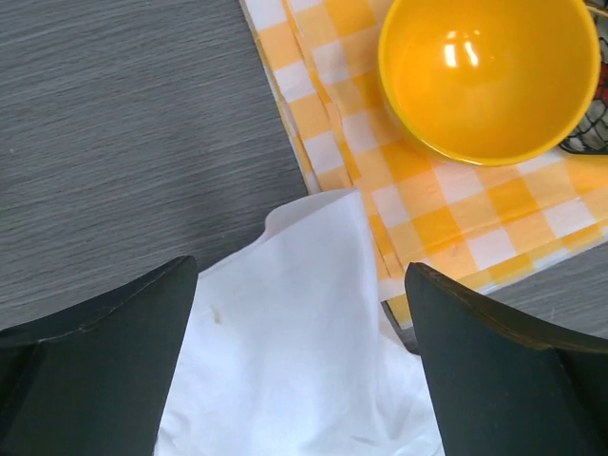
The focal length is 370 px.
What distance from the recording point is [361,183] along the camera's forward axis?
234mm

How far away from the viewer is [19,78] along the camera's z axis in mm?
244

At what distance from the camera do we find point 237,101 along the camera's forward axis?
0.245m

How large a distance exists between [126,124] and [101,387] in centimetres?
20.4

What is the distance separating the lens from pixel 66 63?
0.245 metres

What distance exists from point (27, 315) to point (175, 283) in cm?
17.5

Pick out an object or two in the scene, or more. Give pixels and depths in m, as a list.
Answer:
- yellow bowl (489, 71): 0.224 m

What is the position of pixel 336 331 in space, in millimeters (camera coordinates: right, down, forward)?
(19, 61, 220)

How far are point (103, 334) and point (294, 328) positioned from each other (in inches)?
6.16

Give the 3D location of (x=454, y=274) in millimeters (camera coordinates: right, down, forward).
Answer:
(92, 29, 228)

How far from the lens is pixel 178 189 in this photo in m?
0.242

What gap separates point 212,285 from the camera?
22.9cm

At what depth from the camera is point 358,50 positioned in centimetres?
23.4

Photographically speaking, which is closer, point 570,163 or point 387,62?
point 387,62

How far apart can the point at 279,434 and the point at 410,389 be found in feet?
0.284

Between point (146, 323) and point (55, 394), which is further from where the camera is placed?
point (146, 323)

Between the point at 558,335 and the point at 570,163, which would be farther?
the point at 570,163

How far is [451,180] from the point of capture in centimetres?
23.5
